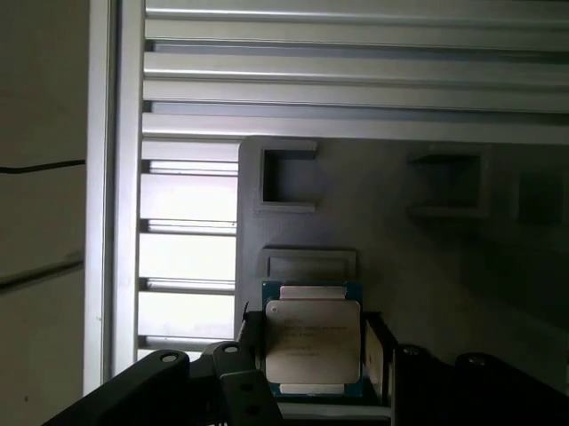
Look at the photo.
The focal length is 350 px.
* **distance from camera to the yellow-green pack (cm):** not in frame
